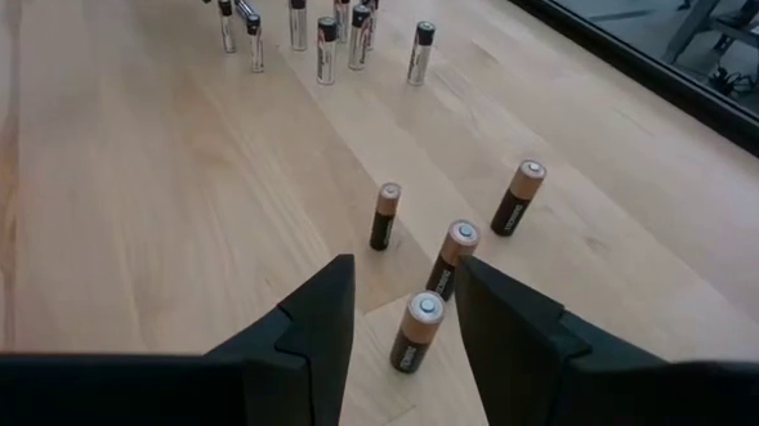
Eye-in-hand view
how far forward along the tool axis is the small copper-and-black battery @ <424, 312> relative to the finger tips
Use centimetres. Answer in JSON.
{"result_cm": 2.7}
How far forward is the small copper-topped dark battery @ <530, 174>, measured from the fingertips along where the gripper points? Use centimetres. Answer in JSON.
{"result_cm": 10.0}
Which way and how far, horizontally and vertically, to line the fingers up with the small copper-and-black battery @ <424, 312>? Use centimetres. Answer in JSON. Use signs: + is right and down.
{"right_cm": 0.9, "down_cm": 3.3}
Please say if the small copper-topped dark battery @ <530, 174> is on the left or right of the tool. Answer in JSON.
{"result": "right"}
